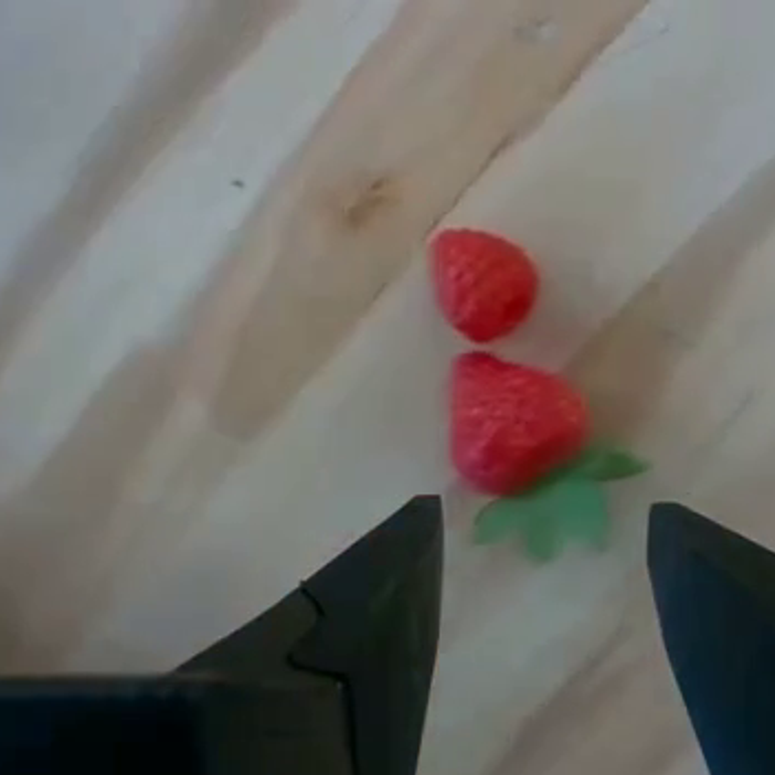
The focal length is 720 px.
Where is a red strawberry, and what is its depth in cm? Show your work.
Pixel: (482, 266)
Endpoints: (483, 232), (483, 341)
Apparent size = 341 - 232 = 109 px
Actual size ≈ 2.4 cm
Depth = focal length * actual size / apparent size = 720 * 2.4 / 109 = 15.9 cm
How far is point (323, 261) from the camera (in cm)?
18.0
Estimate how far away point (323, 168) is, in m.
0.177
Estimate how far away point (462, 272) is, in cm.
15.8
